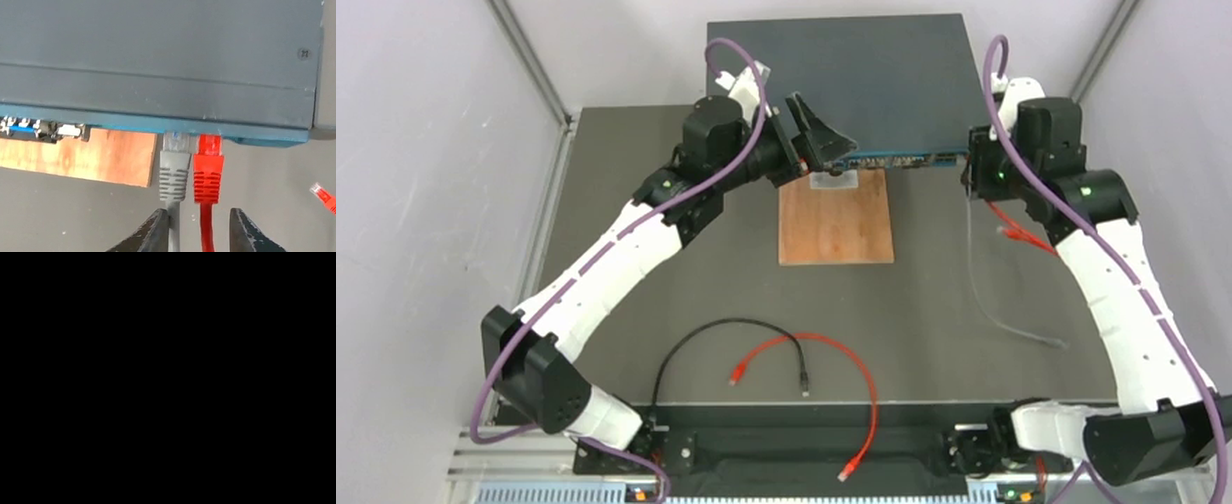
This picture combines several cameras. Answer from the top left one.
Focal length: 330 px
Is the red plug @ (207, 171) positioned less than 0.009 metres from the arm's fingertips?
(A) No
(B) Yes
(A) No
